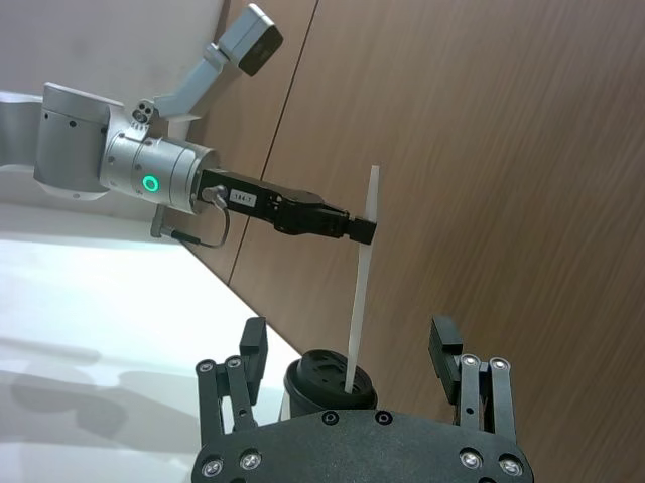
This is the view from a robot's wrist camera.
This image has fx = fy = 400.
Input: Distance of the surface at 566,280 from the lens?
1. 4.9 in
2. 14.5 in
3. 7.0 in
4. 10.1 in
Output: 2.
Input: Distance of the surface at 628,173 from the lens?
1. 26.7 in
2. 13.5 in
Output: 2.
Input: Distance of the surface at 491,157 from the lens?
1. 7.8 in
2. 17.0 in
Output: 2.
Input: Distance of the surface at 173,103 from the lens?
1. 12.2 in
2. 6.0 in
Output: 1.
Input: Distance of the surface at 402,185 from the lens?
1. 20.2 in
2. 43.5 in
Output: 1.
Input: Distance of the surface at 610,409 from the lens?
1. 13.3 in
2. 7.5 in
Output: 1.
